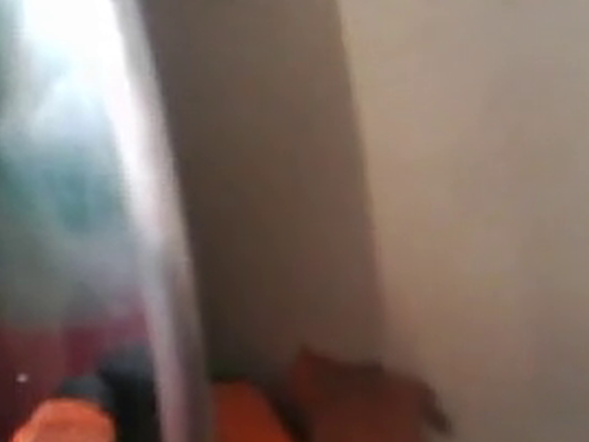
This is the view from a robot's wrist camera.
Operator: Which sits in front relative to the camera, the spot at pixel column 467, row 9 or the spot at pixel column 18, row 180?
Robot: the spot at pixel column 467, row 9
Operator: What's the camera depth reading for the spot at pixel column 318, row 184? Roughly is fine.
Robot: about 10 cm
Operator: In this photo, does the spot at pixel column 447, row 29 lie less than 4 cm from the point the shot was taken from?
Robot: no
